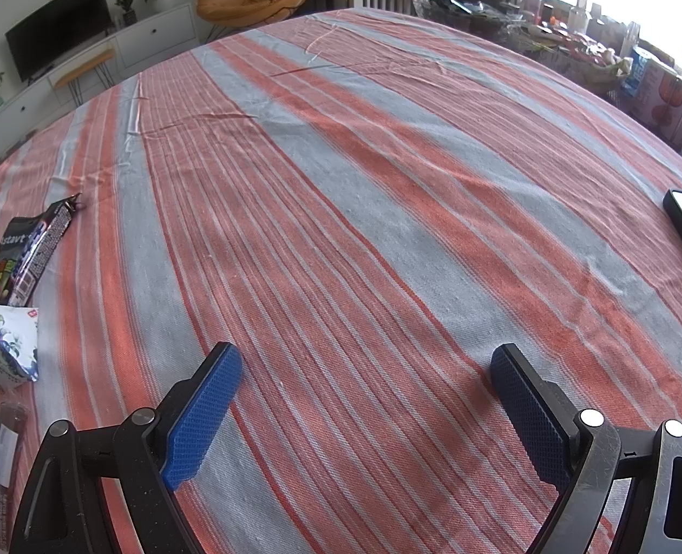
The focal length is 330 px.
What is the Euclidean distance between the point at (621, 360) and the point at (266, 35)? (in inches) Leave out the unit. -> 21.1
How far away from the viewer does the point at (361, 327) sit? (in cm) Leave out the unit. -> 13.5
